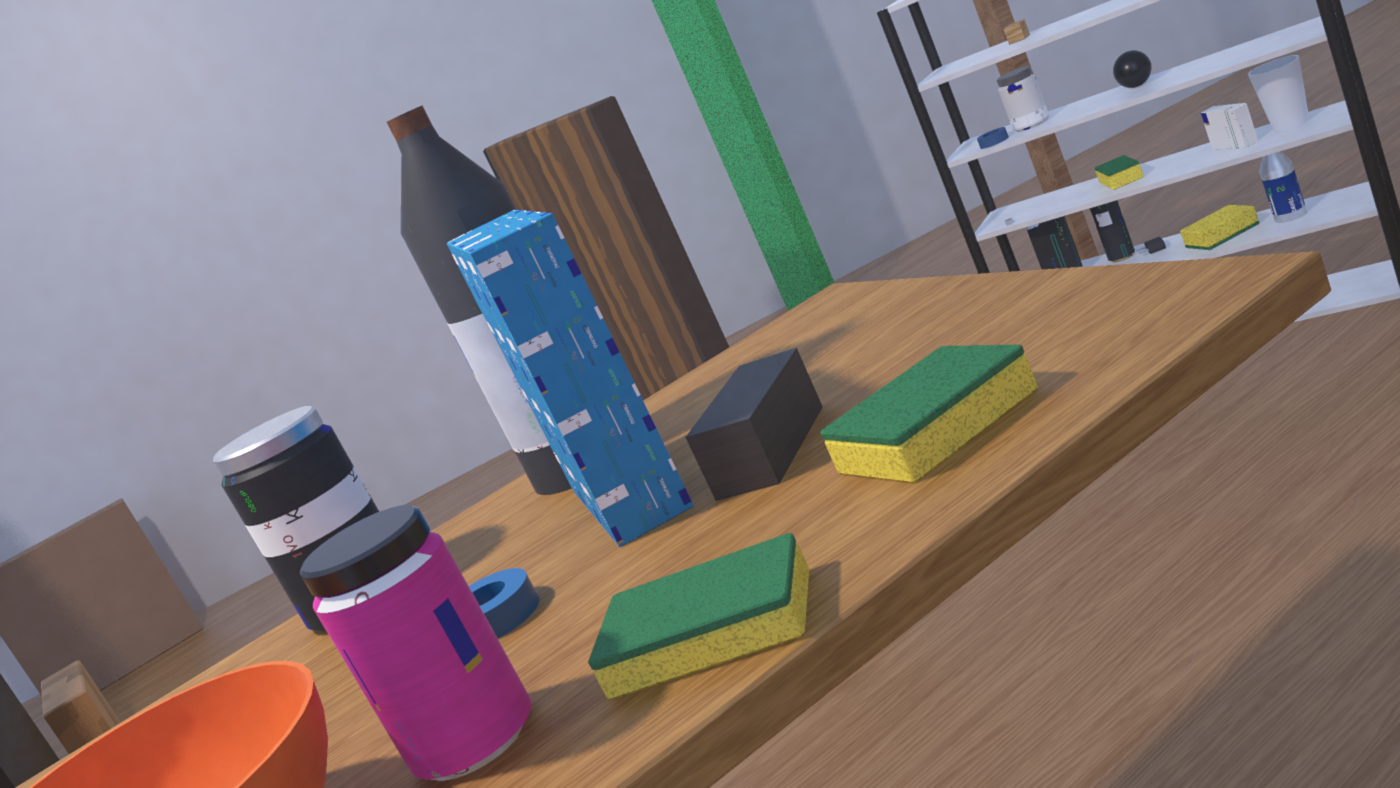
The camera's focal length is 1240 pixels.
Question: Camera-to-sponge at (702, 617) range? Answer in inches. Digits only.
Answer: 24.1

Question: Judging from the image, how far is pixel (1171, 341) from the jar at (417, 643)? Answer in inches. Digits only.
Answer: 18.3

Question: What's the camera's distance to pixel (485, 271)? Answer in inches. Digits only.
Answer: 30.1

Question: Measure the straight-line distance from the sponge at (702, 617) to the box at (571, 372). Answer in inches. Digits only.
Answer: 9.1

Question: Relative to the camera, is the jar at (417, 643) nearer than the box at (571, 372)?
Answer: Yes.

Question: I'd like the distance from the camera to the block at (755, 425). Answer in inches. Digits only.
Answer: 31.2

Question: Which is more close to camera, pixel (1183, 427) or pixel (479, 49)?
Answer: pixel (1183, 427)

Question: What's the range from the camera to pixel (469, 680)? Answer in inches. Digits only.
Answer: 24.1

